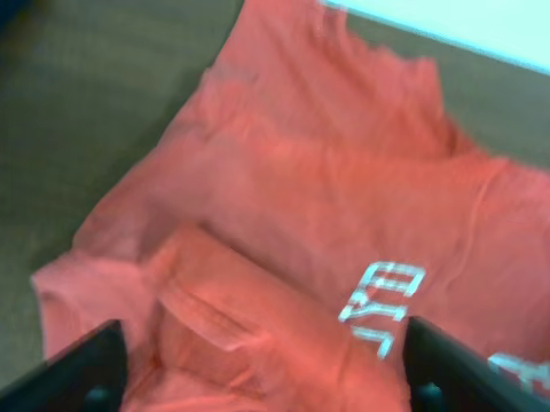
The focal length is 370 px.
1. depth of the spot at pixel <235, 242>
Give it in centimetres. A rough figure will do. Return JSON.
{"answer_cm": 23}
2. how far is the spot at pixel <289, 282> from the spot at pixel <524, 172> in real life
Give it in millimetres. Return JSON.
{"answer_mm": 225}
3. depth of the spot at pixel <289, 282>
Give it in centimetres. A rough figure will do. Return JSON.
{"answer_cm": 23}
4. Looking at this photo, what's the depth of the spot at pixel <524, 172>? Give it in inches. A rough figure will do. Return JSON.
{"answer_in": 12}
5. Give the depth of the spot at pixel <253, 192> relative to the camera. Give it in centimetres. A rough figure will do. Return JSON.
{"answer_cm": 25}
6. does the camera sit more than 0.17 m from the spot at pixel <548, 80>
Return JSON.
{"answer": true}
